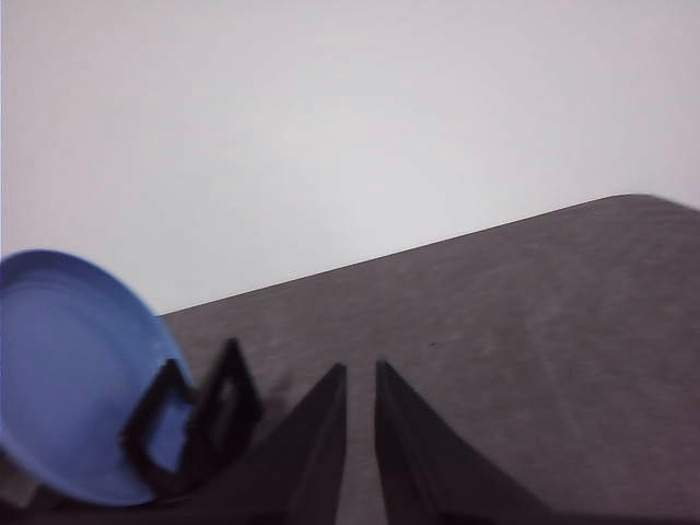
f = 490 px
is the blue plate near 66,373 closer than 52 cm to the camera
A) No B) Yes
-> B
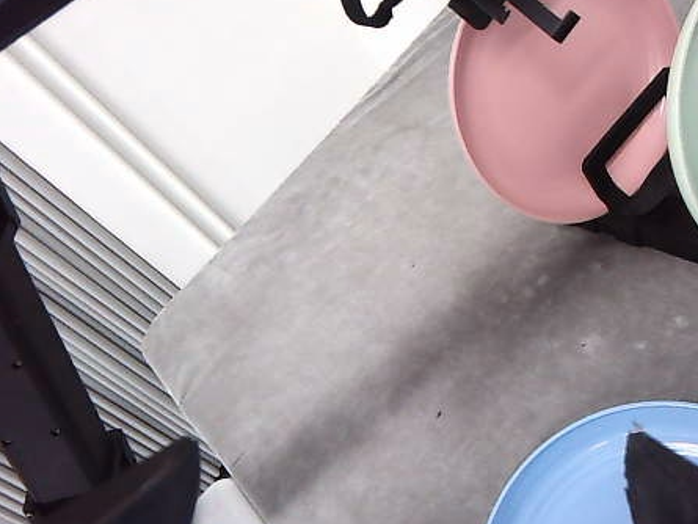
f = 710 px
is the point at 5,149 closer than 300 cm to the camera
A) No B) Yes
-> B
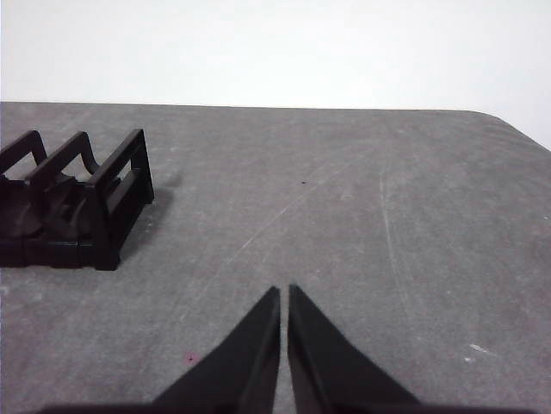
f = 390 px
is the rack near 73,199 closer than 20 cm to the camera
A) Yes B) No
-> B
